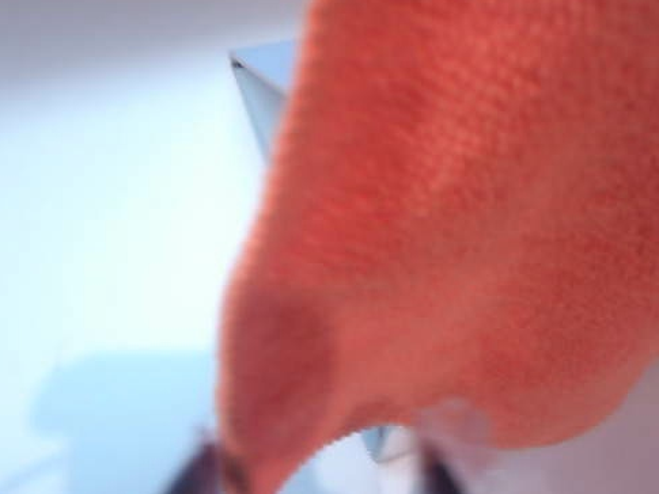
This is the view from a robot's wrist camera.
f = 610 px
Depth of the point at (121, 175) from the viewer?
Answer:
About 0.293 m
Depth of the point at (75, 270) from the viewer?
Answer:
About 0.271 m
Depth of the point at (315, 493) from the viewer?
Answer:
About 0.238 m
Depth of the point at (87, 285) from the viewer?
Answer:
About 0.269 m
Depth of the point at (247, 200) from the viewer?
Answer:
About 0.292 m
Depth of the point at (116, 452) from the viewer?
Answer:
About 0.241 m
